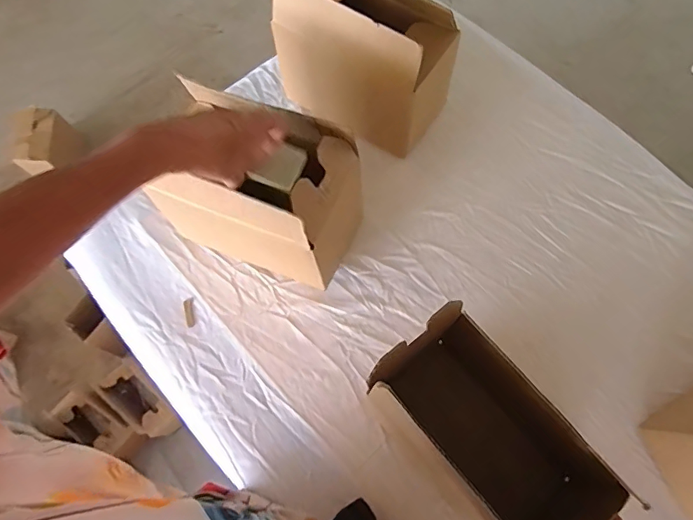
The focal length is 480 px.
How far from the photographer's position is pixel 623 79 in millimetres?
1637

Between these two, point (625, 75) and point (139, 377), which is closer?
point (139, 377)

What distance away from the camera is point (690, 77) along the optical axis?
5.308ft

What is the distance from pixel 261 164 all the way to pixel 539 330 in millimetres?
444

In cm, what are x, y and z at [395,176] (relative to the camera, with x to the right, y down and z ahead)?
(7.8, -13.1, 74.2)

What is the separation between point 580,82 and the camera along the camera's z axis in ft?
5.358

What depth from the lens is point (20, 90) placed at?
1.740 metres

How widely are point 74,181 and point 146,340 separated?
36.8 cm

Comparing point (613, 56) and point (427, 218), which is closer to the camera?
point (427, 218)

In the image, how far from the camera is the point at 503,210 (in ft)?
2.363

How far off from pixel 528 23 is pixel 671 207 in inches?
51.26

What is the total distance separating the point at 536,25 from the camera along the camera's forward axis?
1.682 m

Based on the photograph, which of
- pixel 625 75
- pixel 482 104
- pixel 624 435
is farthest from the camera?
pixel 625 75

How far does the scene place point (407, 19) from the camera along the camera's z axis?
64.4 cm

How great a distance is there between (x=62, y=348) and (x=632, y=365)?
1390 mm

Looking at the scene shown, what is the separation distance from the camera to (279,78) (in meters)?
0.848

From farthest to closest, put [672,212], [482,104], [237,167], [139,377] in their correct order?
1. [139,377]
2. [482,104]
3. [672,212]
4. [237,167]

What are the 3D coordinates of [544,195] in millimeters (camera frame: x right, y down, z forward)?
(309, -100, 715)

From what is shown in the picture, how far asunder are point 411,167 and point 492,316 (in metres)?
0.262

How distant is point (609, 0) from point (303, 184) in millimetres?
1834

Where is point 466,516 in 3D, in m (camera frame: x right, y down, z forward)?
(0.147, 0.309, 0.589)

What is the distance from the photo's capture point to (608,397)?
2.071 feet

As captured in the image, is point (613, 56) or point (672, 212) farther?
point (613, 56)
